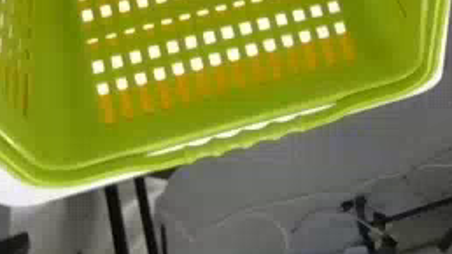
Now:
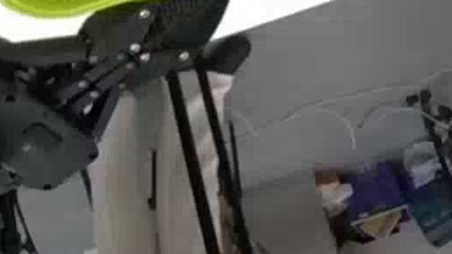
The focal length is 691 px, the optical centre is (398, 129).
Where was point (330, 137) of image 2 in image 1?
[263, 241]
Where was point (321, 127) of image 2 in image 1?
[254, 230]
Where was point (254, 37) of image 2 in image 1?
hidden
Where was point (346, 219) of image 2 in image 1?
out of view
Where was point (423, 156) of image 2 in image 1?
out of view
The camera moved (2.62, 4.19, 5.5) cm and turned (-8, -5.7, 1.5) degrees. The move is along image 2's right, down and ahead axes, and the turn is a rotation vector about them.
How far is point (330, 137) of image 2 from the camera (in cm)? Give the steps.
Match in image 1: (263, 241)
Lens distortion: small
Corrected for the turn = (263, 241) rotated by (8, 5.7, -1.5) degrees = (336, 145)
Disparity in y = 145 - 137 = 8 px, too small to triangulate
Estimated depth ≈ 359.6 cm
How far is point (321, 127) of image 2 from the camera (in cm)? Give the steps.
Match in image 1: (254, 230)
Lens distortion: small
Corrected for the turn = (254, 230) rotated by (8, 5.7, -1.5) degrees = (327, 135)
Disparity in y = 135 - 127 = 8 px, too small to triangulate
Estimated depth ≈ 343.6 cm
